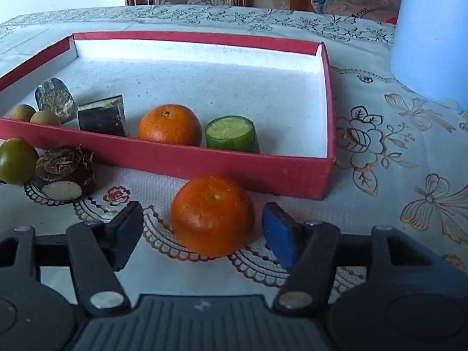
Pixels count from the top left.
### From this vantage point, how far off is the orange seen at (212, 211)? Round it.
About 6 in.

### Check whether the width of the orange seen at (212, 211) is under 1 in. Write 1 for yes and 0 for no.
0

